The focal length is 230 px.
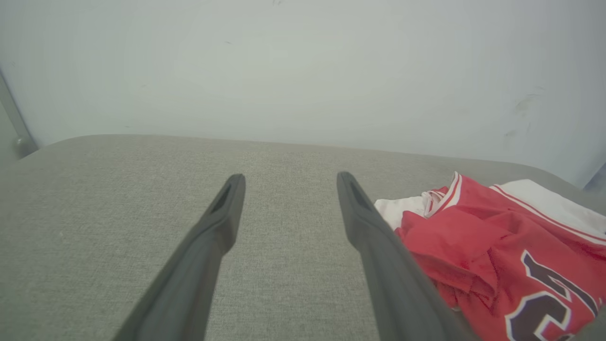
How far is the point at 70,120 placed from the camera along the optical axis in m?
0.577

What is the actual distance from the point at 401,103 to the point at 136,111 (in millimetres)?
694

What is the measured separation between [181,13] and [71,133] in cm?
44.6

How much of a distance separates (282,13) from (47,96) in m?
0.612

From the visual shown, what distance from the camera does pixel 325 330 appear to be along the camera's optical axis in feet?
0.589

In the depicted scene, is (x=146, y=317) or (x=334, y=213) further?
(x=334, y=213)

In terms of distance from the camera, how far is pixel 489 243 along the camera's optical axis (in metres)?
0.192

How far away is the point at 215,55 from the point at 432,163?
524 mm

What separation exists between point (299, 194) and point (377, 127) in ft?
1.417

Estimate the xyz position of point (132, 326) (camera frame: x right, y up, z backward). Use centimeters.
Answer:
(-3.7, -3.6, -4.9)

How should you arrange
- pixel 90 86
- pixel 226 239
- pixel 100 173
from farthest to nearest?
pixel 90 86 → pixel 100 173 → pixel 226 239

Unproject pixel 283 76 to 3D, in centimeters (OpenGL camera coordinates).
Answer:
(-4.6, 21.2, -56.7)

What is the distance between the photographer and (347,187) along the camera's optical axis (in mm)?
93

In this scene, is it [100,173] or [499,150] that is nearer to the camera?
[100,173]

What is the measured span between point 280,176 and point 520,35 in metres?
0.721

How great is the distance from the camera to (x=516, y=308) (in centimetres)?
15.6

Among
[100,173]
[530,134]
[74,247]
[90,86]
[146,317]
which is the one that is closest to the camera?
[146,317]

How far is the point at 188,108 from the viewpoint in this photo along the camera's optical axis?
587 millimetres

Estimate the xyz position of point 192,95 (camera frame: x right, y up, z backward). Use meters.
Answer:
(-0.271, 0.167, -0.573)

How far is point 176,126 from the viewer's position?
609 millimetres

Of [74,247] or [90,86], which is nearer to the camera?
[74,247]

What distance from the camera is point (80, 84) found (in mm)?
536

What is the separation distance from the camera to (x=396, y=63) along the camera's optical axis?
1.883 ft
